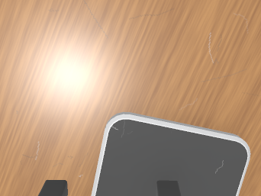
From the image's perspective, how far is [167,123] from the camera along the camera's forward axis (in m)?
0.16

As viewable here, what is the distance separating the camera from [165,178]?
15.9cm

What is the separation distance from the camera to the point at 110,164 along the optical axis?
15.8cm

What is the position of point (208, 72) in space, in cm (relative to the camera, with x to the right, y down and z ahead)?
(3.7, -1.2, 16.0)

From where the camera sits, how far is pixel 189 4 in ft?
0.51

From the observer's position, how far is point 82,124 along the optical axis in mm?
163

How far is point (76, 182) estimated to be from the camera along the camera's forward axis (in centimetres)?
16.7

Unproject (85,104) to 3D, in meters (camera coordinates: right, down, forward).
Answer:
(-0.021, 0.003, 0.161)

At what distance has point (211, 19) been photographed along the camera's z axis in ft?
0.51

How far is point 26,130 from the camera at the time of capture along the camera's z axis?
0.16 meters

